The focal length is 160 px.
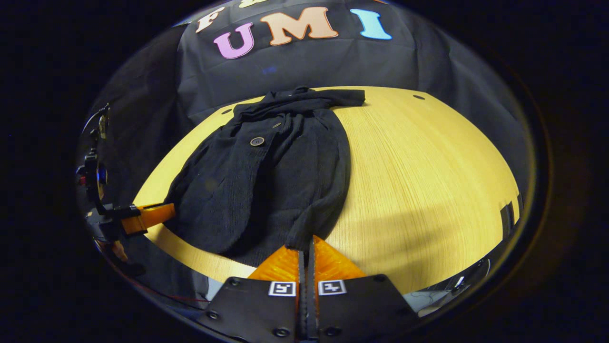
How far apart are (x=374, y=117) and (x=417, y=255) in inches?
12.49

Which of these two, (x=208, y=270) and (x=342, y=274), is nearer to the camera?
(x=342, y=274)

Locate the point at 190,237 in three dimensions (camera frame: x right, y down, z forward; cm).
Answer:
(-15.6, 8.1, 16.7)

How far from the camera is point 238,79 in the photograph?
664 mm

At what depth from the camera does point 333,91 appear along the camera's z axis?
327 mm

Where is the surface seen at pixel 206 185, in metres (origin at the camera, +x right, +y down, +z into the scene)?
(-0.156, -0.001, 0.225)

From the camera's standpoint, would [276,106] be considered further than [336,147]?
Yes

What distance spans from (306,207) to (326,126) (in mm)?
195

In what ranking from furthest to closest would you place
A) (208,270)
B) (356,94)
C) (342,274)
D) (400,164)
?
(356,94), (400,164), (208,270), (342,274)

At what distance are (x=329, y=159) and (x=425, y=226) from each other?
16.0 centimetres

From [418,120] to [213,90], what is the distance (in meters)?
1.093

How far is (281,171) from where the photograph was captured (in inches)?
8.49

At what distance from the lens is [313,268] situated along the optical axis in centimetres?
9.5

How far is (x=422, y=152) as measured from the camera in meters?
0.200

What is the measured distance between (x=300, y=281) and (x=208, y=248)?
13.5 cm

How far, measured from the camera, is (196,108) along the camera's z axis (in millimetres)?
820

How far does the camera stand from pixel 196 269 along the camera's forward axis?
0.136m

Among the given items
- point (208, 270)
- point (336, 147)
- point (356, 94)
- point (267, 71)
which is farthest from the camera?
point (267, 71)

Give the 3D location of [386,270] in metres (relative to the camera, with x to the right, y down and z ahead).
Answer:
(0.080, 0.091, 0.112)

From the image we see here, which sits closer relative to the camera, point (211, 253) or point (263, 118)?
point (211, 253)

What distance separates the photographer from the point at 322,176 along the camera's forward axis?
196mm

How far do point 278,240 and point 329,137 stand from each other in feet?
0.648

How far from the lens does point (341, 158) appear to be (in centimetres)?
21.3
